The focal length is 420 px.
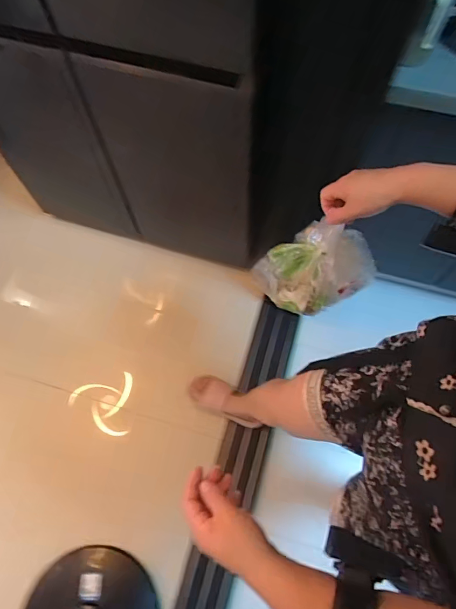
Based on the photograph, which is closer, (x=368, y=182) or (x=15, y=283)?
(x=368, y=182)

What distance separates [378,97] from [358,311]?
25.71 inches

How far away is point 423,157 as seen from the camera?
0.909m

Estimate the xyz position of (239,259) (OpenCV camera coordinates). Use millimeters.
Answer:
(38, -156, 1459)

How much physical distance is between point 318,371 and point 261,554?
0.397 meters

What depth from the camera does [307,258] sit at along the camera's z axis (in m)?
0.703

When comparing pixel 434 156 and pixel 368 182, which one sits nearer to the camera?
pixel 368 182

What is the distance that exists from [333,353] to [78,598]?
3.348 ft

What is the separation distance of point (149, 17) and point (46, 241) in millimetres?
1737

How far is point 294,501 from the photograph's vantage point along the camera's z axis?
1284mm

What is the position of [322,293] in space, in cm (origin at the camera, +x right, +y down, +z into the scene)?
(16.1, -1.9, 71.5)

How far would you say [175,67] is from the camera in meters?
0.826

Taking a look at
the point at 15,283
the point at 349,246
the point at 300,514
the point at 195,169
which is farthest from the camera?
the point at 15,283

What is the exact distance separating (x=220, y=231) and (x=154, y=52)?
61.9cm

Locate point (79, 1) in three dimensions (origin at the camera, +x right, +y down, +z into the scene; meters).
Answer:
(-0.275, -0.560, 0.781)

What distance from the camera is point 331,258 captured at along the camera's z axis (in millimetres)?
690

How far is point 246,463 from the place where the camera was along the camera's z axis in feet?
4.411

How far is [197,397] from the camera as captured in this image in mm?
1309

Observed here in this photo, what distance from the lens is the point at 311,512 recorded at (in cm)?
126.6

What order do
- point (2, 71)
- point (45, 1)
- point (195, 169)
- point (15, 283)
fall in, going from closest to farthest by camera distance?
1. point (45, 1)
2. point (195, 169)
3. point (2, 71)
4. point (15, 283)

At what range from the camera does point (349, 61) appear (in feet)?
2.467

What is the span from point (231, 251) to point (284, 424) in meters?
0.697

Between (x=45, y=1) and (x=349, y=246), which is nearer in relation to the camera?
(x=349, y=246)
